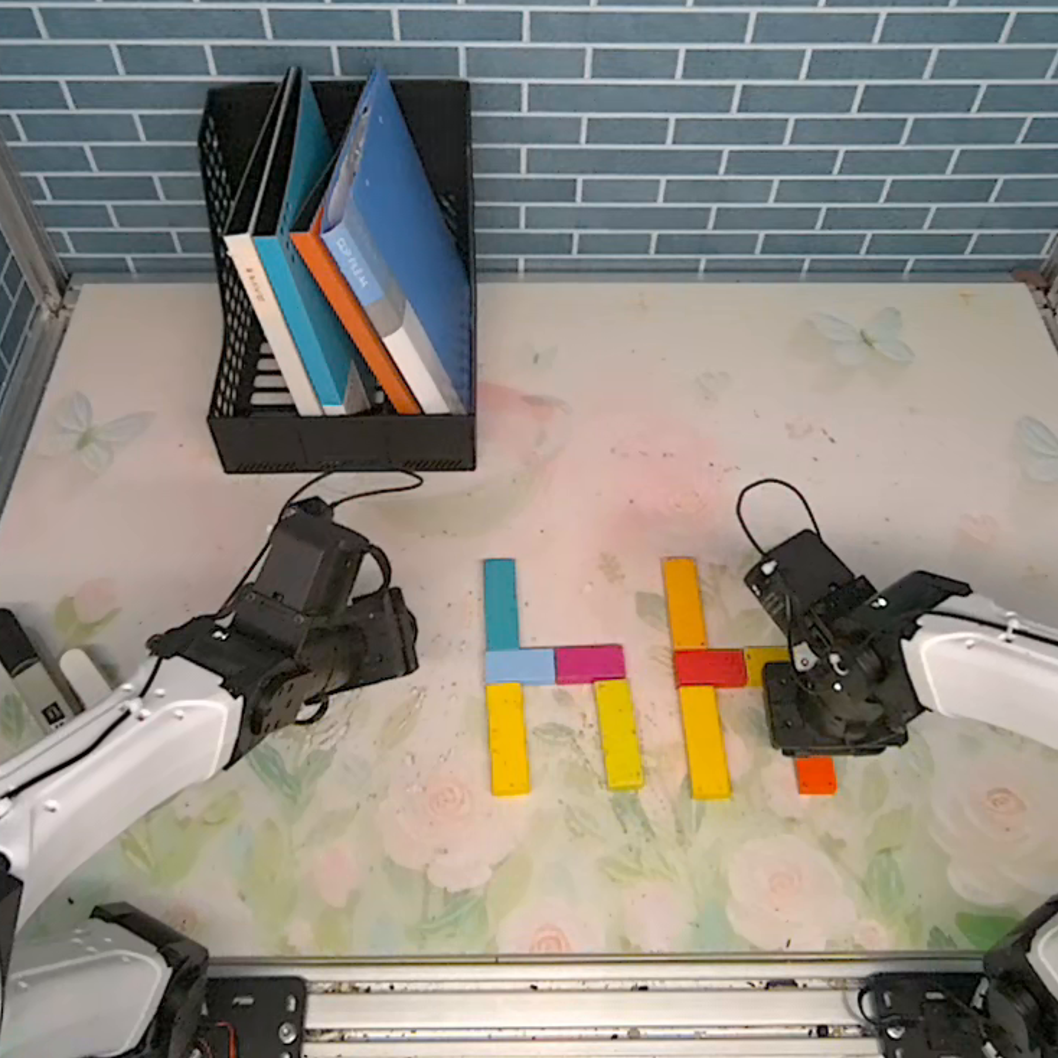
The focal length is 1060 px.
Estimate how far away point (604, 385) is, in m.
1.145
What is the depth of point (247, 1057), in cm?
73.9
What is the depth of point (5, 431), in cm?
116.2
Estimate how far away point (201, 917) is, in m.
0.807
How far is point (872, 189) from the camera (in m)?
1.187
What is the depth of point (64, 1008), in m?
0.549
